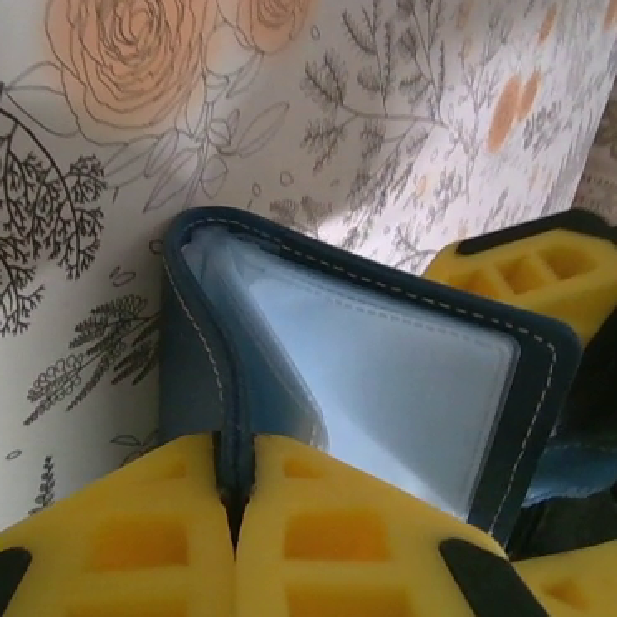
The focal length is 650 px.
how much left or right till im lined up with the card holder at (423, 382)
Use cm.
=> 3.7 centimeters right
How far must the end effector move forward until its tips are level with the card holder in cm?
=> 2.9 centimeters
